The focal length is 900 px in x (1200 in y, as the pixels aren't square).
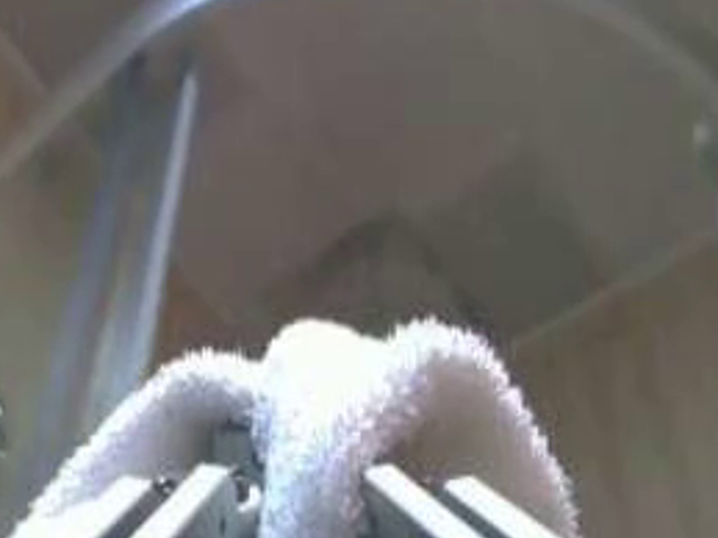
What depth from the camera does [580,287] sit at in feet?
4.954

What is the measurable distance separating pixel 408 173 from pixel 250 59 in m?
0.281

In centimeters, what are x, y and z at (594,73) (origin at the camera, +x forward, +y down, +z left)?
(131.7, -21.1, -32.7)

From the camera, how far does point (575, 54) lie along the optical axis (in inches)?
51.24

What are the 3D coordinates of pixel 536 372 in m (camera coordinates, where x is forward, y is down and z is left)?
(1.526, 0.122, -0.278)

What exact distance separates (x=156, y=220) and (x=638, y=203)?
89.8cm

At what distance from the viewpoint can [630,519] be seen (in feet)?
4.229

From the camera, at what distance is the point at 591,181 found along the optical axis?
140.7 cm

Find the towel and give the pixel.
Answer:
(320, 411)

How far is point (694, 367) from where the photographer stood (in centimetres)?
136.4

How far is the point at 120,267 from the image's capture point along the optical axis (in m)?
0.717

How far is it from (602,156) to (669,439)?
0.312 m

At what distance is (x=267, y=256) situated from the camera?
58.32 inches

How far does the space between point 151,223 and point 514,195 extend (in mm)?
788

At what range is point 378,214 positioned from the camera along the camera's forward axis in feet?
4.717

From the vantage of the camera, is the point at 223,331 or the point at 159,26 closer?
the point at 159,26
